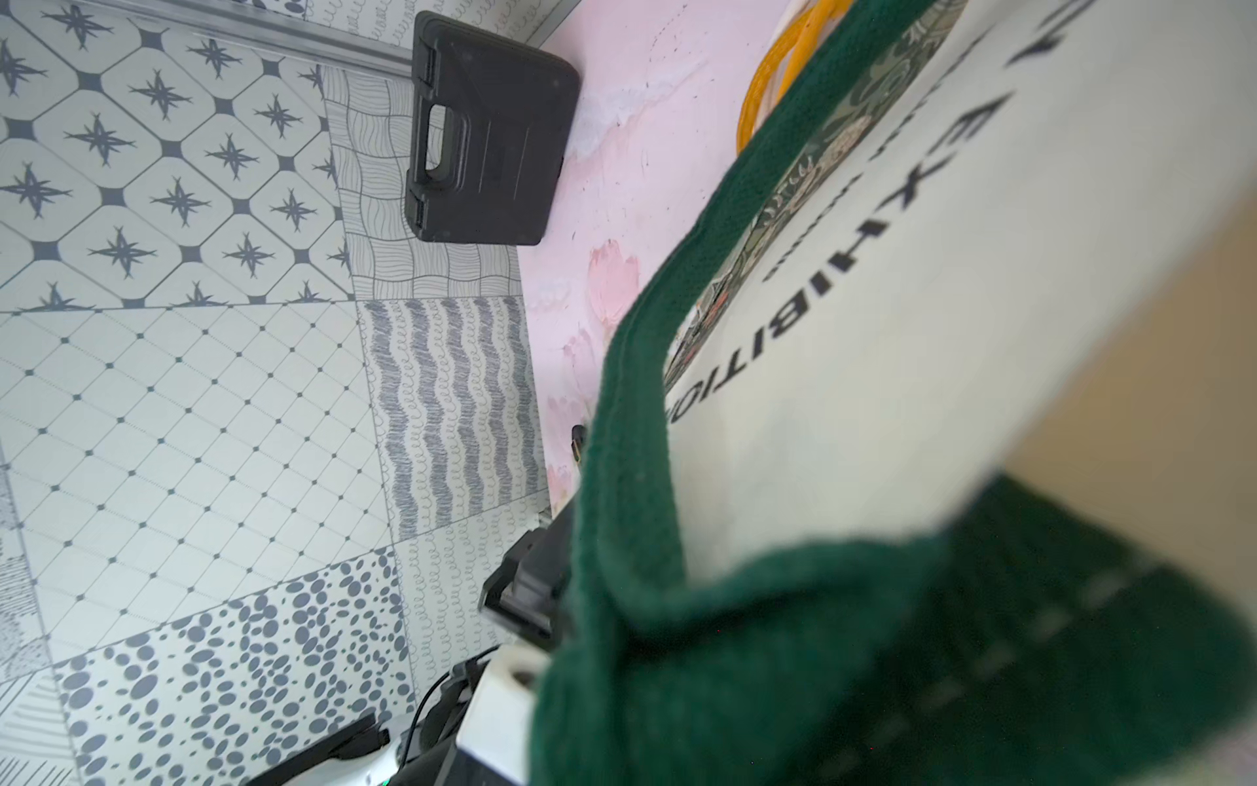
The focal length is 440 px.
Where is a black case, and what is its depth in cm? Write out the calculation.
Position in the image: (504, 88)
Endpoints: (413, 125), (567, 134)
Size in pixels = sqrt((567 - 413)^2 + (134 - 125)^2) = 154 px
True size ≈ 19.0 cm
Distance from the camera = focal length * true size / size in pixels = 440 * 19.0 / 154 = 54.3 cm
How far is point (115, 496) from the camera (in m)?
0.498
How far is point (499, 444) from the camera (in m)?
0.799
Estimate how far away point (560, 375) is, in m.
0.725
